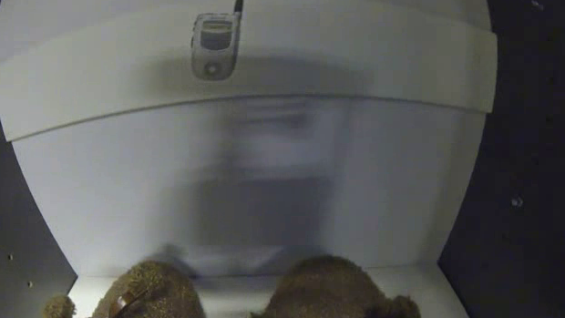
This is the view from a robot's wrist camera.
1. The spot at (199,274) — depth?
The depth of the spot at (199,274) is 8.2 in.
2. The spot at (207,103) — depth?
The depth of the spot at (207,103) is 6.0 in.
3. The spot at (474,179) — depth?
The depth of the spot at (474,179) is 7.1 in.
4. The spot at (485,170) — depth?
The depth of the spot at (485,170) is 6.6 in.
5. The spot at (218,261) — depth?
The depth of the spot at (218,261) is 8.0 in.
6. The spot at (280,114) — depth?
The depth of the spot at (280,114) is 6.2 in.
7. What's the camera's distance to the spot at (111,233)?
The estimated depth of the spot at (111,233) from the camera is 7.5 in.
